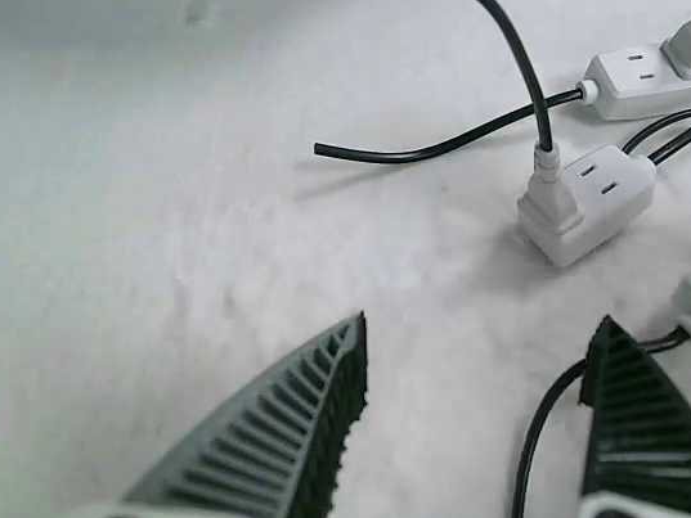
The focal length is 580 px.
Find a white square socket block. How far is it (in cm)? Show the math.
Position in the image: (638, 82)
Endpoints: (640, 46), (653, 115)
Size in pixels = sqrt((653 - 640)**2 + (115 - 46)**2) = 70 px
Real size ~ 3.2 cm
Distance = focal length * real size / size in pixels = 580 * 3.2 / 70 = 26.5 cm
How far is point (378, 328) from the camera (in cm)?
22.7
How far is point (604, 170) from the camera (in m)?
0.227
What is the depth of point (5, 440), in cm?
21.6
